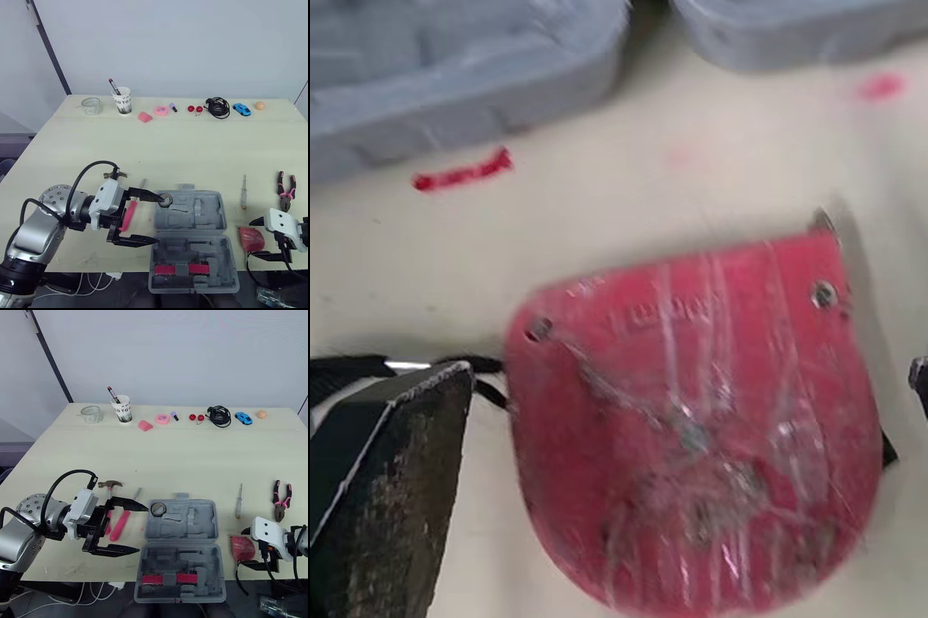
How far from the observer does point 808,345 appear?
0.101 metres

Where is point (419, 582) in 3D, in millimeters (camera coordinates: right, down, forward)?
(-24, 33, 77)

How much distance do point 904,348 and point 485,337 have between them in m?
0.078

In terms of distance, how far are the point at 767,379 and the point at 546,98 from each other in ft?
0.206

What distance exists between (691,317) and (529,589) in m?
0.054

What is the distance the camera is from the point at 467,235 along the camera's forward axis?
127 millimetres

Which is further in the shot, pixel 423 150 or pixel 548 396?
pixel 423 150

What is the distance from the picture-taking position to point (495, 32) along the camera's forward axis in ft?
0.418

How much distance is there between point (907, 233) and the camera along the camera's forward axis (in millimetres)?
124

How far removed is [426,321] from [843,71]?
9.5 centimetres

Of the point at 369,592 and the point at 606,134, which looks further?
the point at 606,134

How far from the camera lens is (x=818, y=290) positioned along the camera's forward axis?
103 millimetres

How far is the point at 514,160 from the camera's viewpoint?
0.129 m

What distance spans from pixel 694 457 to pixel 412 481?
4.1 cm

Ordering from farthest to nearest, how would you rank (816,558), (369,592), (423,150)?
1. (423,150)
2. (816,558)
3. (369,592)

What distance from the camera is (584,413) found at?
10.0 centimetres

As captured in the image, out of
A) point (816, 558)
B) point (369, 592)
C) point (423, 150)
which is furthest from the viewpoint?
point (423, 150)

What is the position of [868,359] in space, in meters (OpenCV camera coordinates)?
(0.046, 0.009, 0.118)

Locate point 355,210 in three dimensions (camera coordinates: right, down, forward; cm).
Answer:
(-5.2, -1.9, 12.8)

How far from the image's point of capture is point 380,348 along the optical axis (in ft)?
0.401

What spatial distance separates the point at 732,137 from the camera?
12.9 cm
